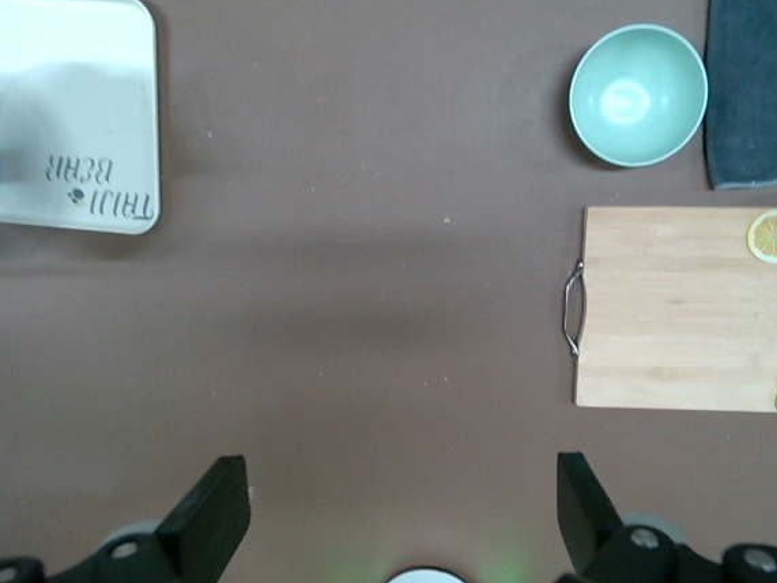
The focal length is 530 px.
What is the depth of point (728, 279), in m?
0.587
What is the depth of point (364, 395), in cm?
65.4
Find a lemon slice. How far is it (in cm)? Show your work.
Pixel: (776, 234)
Endpoints: (775, 210), (775, 262)
Span in the image = 262 - 210 = 52 px
Physical span ~ 5.7 cm
Distance = focal length * physical span / span in the image = 530 * 5.7 / 52 = 58.1 cm
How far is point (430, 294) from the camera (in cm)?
62.3
